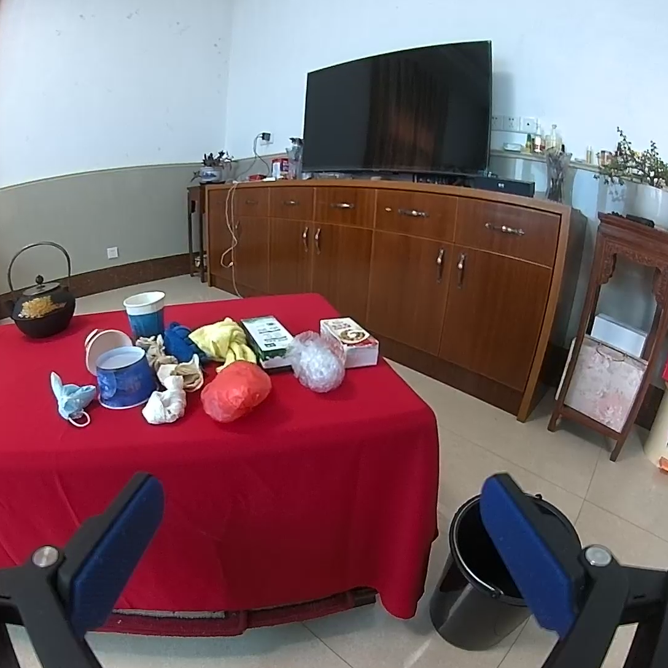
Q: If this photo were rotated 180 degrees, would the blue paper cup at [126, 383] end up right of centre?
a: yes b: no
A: a
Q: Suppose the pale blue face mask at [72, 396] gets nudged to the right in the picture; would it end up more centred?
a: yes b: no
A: a
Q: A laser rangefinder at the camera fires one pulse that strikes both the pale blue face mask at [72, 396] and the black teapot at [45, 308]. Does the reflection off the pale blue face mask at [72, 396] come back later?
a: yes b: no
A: b
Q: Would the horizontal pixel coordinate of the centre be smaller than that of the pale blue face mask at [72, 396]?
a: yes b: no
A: b
